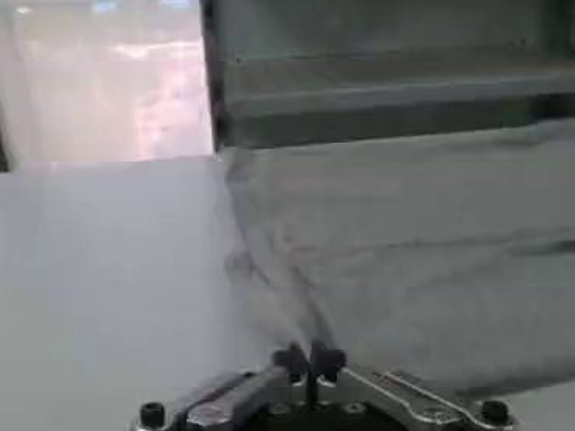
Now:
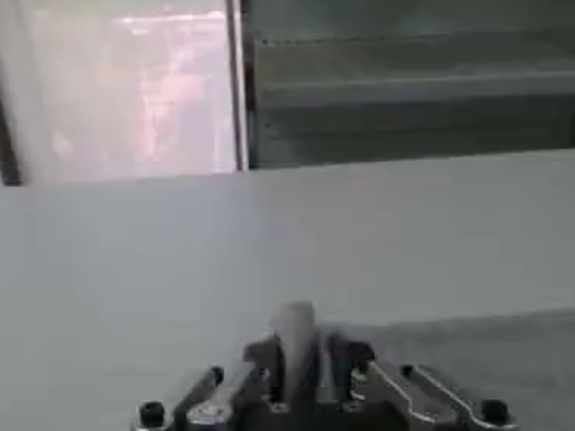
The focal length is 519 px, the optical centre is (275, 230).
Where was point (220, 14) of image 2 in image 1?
[200, 37]
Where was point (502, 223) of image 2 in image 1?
[388, 179]
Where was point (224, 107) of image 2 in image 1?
[205, 123]
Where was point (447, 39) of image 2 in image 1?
[405, 54]
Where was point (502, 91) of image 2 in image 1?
[448, 97]
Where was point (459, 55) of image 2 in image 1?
[413, 67]
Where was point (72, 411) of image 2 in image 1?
[54, 288]
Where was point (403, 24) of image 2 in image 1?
[365, 41]
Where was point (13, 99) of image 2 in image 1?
[7, 120]
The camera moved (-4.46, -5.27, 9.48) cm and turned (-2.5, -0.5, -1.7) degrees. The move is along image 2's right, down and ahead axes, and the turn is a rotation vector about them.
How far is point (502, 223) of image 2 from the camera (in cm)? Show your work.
Same point in image 1: (388, 179)
Lens distortion: small
With the camera's turn undone = (388, 179) rotated by (2.5, 0.5, 1.7) degrees = (395, 159)
Parallax in x = 395 − 502 = -107 px
Pixels from centre = 395 − 275 = 120 px
Depth = (focal length × move right − pixels from centre × move ahead) ÷ parallax = (519 × (-4.46) − 120 × 9.48) ÷ (-107) = (-2314.74 − 1137.6) ÷ (-107) = -3452.34 ÷ (-107) = 32.3 cm
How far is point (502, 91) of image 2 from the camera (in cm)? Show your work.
Same point in image 1: (448, 97)
Lens distortion: small
With the camera's turn undone = (448, 97) rotated by (2.5, 0.5, 1.7) degrees = (459, 78)
Parallax in x = 459 − 502 = -43 px
Pixels from centre = 459 − 275 = 184 px
Depth = (focal length × move right − pixels from centre × move ahead) ÷ parallax = (519 × (-4.46) − 184 × 9.48) ÷ (-43) = (-2314.74 − 1744.32) ÷ (-43) = -4059.06 ÷ (-43) = 94.4 cm
